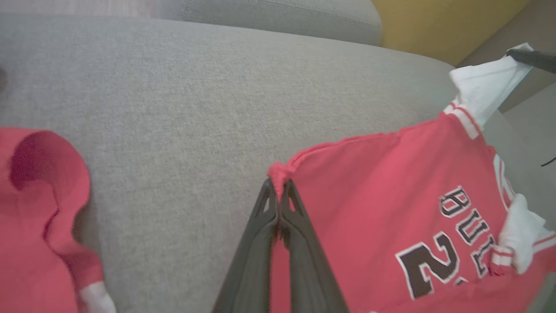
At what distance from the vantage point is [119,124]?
5.97 inches

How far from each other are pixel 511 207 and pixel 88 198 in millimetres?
436

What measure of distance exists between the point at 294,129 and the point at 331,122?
46 millimetres

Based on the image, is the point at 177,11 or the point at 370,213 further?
the point at 177,11

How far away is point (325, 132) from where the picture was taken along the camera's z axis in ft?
0.694

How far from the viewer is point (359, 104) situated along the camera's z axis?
0.255 m

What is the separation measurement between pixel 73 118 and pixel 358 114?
10.18 inches

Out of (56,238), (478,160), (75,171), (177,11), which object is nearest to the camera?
(56,238)

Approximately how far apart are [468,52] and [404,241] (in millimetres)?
829

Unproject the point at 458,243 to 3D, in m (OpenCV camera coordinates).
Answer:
(0.182, 0.079, 0.206)

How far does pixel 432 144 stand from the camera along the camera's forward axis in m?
0.235

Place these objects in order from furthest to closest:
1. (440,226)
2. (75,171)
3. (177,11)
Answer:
1. (177,11)
2. (440,226)
3. (75,171)

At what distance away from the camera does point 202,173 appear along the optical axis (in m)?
0.154

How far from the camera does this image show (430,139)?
0.774ft

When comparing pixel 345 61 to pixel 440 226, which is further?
pixel 345 61

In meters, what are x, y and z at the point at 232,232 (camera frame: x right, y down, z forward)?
(-0.031, 0.045, 0.142)

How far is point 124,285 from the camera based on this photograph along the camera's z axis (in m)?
0.112

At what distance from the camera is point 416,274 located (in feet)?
0.564

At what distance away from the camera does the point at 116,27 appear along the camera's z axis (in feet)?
0.675

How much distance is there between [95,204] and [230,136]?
9.9 cm

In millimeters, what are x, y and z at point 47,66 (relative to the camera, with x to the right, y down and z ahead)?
(-184, -79, 157)

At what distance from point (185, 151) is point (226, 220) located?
0.060m

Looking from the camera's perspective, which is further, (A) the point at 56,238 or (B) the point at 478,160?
(B) the point at 478,160
